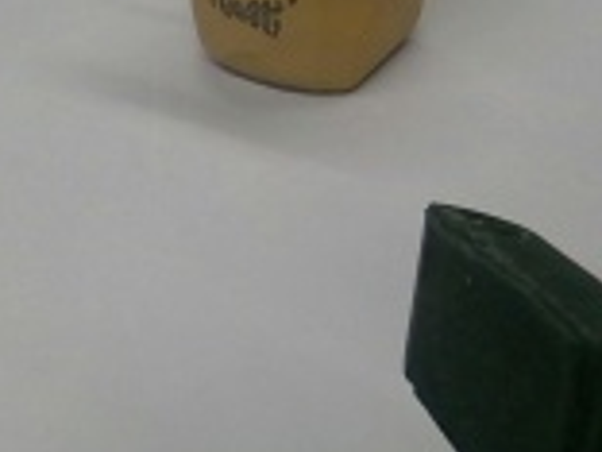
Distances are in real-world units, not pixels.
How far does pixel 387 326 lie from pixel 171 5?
0.698 feet

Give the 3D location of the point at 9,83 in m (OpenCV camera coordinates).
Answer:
(-0.124, -0.062, 0.346)

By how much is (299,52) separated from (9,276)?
0.126m

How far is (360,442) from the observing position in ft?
0.680

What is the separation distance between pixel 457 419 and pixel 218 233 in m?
0.173

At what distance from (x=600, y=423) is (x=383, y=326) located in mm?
155

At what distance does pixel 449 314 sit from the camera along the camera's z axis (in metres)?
0.099

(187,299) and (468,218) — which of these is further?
(187,299)

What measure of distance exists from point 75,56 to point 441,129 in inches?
6.34

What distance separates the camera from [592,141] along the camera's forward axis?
28.4cm

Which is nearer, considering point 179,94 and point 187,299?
point 187,299

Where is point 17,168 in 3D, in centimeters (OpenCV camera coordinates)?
(-10.5, -2.2, 30.0)

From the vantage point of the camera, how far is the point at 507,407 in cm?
8.9

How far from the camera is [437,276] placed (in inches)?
3.99

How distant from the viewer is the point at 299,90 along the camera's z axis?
316 mm

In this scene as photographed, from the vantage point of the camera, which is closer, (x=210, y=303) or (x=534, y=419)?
(x=534, y=419)

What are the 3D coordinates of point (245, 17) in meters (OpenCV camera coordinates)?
(-0.021, -0.073, 0.300)

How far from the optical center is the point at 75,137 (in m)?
0.312

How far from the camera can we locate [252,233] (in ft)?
0.868

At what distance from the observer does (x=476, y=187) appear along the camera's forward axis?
0.272m

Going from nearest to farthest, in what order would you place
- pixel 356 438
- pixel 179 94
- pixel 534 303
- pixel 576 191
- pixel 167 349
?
1. pixel 534 303
2. pixel 356 438
3. pixel 167 349
4. pixel 576 191
5. pixel 179 94

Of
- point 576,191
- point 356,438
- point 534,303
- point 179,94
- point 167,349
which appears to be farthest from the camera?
point 179,94
